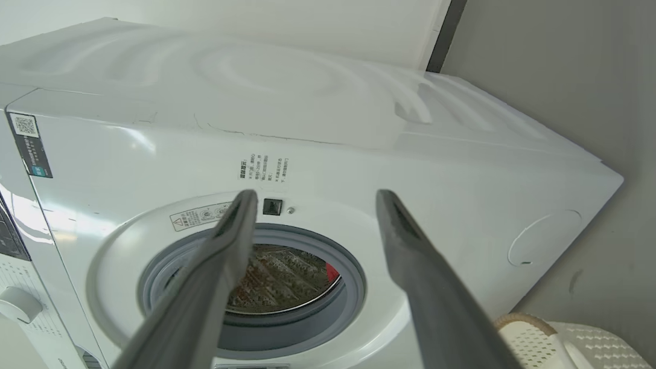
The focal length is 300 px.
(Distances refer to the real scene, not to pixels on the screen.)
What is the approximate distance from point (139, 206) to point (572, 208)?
1.791 ft

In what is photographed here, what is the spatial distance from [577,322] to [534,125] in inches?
12.87

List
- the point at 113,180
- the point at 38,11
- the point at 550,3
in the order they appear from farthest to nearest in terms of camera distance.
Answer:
the point at 38,11 > the point at 550,3 > the point at 113,180

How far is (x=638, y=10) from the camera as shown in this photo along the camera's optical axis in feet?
1.346

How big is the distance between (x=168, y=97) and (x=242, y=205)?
28.0 centimetres

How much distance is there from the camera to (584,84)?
488 mm

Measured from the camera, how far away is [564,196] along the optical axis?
0.398 metres

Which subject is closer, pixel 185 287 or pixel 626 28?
pixel 185 287

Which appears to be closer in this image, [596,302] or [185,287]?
[185,287]

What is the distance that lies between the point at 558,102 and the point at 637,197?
0.207 metres

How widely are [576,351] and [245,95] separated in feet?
1.607

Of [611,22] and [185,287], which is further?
[611,22]

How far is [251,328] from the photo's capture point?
1.932ft

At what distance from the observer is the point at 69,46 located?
0.390m

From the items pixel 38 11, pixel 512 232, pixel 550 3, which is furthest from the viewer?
pixel 38 11

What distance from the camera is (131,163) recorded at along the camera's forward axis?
0.915 feet

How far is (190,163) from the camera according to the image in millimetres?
288

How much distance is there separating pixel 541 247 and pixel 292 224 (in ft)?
1.222

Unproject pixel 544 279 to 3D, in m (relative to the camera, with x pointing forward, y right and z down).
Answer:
(0.526, 0.374, 0.164)

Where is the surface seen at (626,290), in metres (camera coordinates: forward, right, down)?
(0.407, 0.406, 0.145)

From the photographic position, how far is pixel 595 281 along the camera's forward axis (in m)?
0.446

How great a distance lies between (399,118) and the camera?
1.358 ft

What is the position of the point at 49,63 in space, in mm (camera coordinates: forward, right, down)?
(325, -331, -144)
